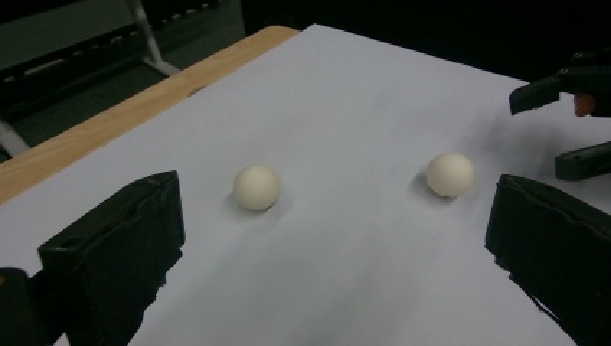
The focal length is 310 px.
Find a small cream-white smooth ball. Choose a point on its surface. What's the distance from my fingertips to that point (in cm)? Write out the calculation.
Where the fingertips would meet: at (332, 193), depth: about 11.4 cm
Small cream-white smooth ball: at (450, 166), depth: about 26.5 cm
Forward = object depth - fingertip depth = 26.5 - 11.4 = 15.1 cm
Right of the fingertips: about 11.4 cm
Down from the fingertips: about -1.3 cm
Distance = sqrt(forward^2 + right^2 + down^2) = sqrt(15.1^2 + 11.4^2 + (-1.3)^2) = 19.0 cm
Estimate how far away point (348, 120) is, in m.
0.369
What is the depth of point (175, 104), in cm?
43.2
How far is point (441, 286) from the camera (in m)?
0.232
